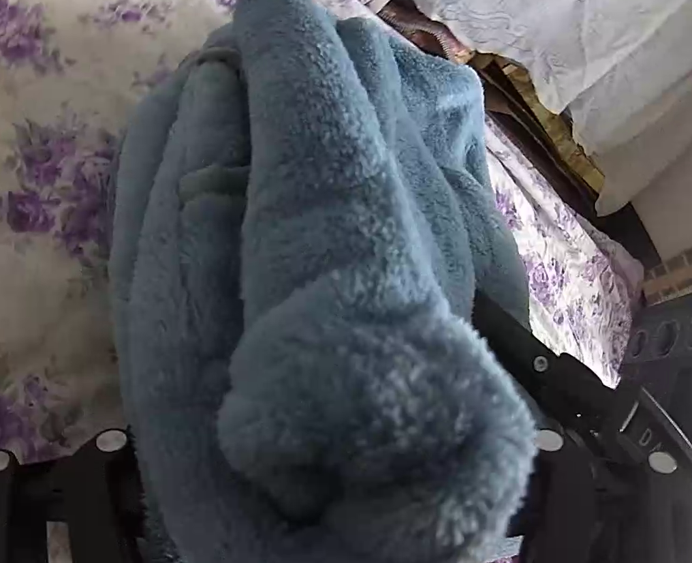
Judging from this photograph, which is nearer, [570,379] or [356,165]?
[356,165]

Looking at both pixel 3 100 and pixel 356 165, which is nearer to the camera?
pixel 356 165

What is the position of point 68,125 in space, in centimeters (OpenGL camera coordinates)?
(-10.7, 5.9, -12.7)

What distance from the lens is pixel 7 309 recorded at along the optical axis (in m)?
0.092

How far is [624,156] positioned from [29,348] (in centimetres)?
92.7

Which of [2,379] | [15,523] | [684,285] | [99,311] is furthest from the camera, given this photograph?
[684,285]

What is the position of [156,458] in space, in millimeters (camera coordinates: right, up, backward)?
(-33, -32, -64)

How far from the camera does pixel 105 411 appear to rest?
0.103m

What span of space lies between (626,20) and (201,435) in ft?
2.124

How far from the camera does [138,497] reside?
0.070 meters

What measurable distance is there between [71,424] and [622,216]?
1069mm

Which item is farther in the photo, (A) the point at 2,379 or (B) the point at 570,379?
(B) the point at 570,379

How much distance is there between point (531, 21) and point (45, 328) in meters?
0.567

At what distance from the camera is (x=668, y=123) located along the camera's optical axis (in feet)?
2.037

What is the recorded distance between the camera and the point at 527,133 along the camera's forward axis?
594mm

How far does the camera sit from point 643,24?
392 millimetres

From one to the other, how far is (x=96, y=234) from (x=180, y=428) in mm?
90

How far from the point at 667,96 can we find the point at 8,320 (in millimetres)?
891

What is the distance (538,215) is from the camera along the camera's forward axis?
463mm

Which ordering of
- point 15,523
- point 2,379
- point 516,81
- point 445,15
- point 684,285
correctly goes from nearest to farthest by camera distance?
point 15,523 → point 2,379 → point 445,15 → point 516,81 → point 684,285

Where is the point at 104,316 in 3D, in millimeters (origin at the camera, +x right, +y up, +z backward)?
(-75, -12, -115)

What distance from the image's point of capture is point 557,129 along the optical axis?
59.6 centimetres

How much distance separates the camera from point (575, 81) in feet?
1.540
